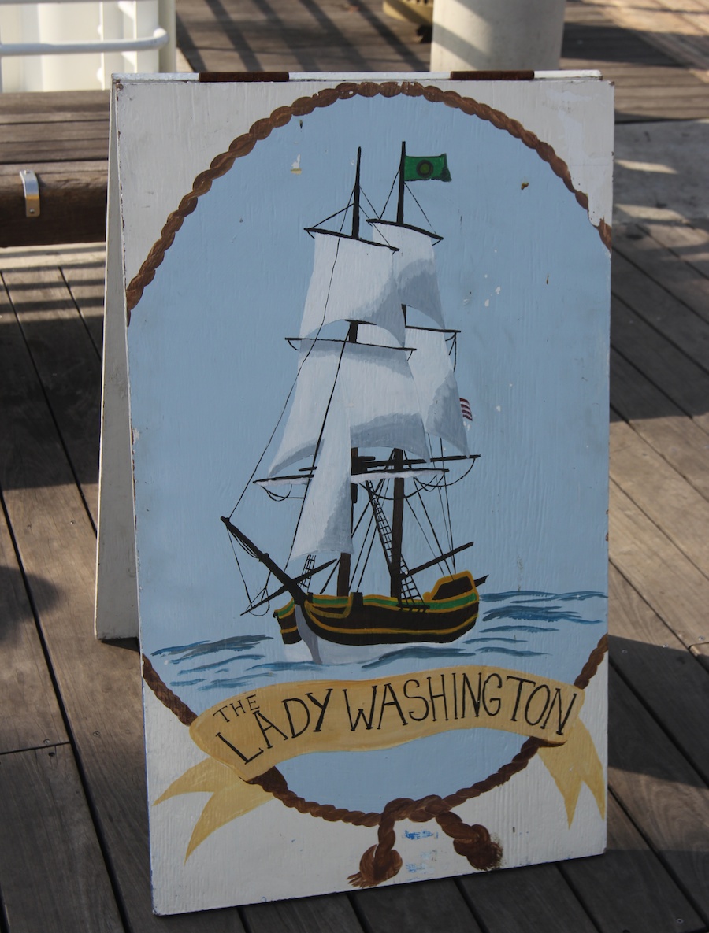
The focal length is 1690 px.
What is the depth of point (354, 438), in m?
2.04
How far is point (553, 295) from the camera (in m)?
2.07
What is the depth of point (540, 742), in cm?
214.7
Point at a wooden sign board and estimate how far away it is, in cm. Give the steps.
Pixel: (361, 472)
Edge pixels: (361, 80), (361, 886)
Size in pixels = 886 − 80 = 806 px
Actual size ≈ 98.0 cm
Distance = focal length × actual size / size in pixels = 1690 × 98.0 / 806 = 205.5 cm
